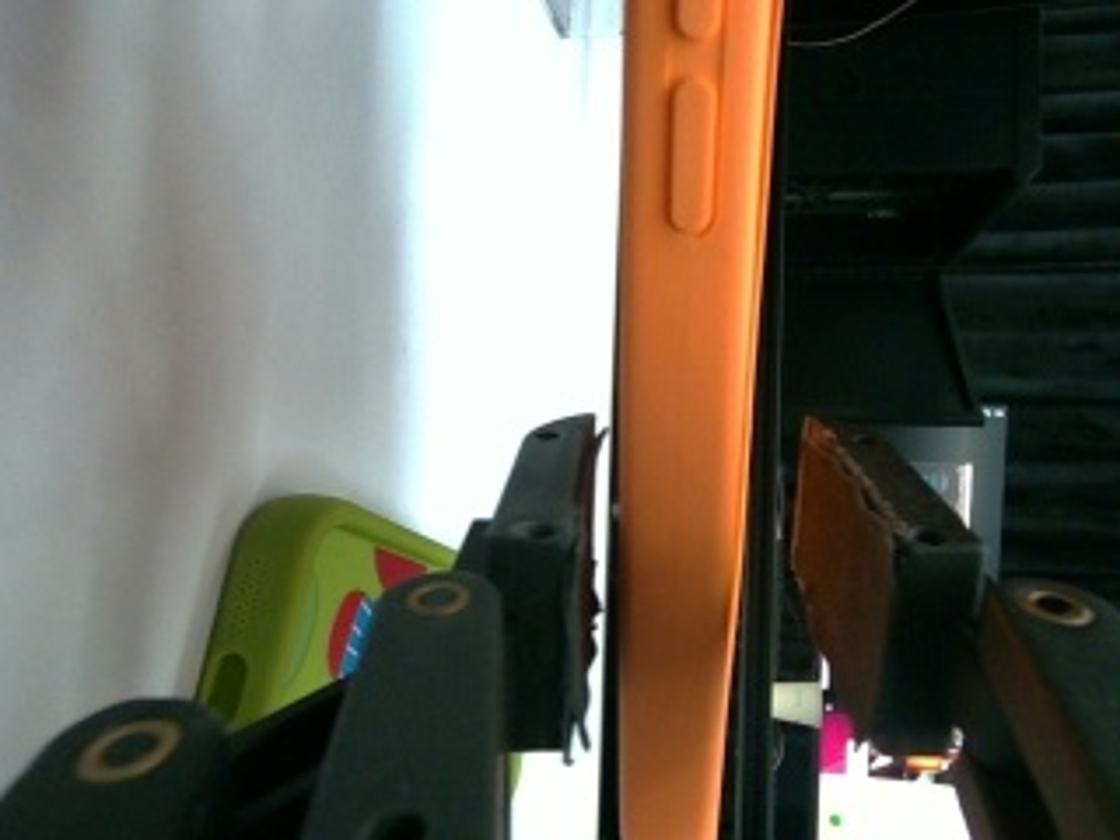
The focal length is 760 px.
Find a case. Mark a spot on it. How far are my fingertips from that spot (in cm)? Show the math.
Where the fingertips would meet: at (683, 478), depth ≈ 11.2 cm
Case: at (687, 435), depth ≈ 8.1 cm
Ahead = object depth - fingertip depth = 8.1 - 11.2 = -3.1 cm
Right of the fingertips ≈ -0.2 cm
Down from the fingertips ≈ -0.7 cm
Total distance = sqrt(ahead^2 + right^2 + down^2) = sqrt((-3.1)^2 + (-0.2)^2 + (-0.7)^2) = 3.2 cm
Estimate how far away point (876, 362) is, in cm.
113.6
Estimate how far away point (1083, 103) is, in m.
1.347
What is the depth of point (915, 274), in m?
1.167
